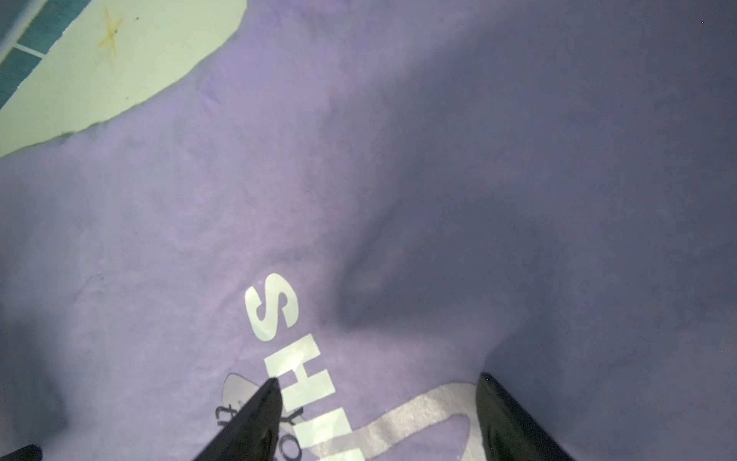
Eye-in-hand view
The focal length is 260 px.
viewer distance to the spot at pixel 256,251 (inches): 5.2
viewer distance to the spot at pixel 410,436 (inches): 4.2
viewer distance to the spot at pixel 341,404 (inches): 4.6
